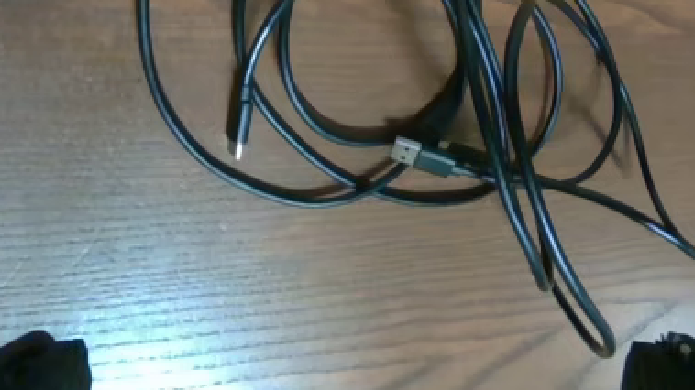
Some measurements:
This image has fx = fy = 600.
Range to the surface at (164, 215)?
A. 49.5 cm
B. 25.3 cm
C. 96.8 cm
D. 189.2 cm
B
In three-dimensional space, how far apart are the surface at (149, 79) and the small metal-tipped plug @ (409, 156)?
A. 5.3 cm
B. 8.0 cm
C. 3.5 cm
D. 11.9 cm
D
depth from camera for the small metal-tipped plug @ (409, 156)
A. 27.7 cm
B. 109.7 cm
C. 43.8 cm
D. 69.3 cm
A
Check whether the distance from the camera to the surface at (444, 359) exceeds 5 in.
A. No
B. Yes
B
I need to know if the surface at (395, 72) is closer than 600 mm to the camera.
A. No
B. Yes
B
